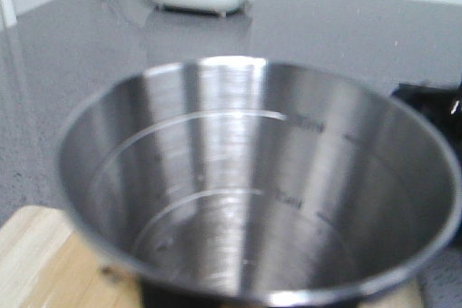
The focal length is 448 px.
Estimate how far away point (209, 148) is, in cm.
11.4
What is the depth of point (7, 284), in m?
0.266
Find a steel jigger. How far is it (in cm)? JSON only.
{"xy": [259, 181], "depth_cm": 12.0}
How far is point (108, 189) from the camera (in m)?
0.093
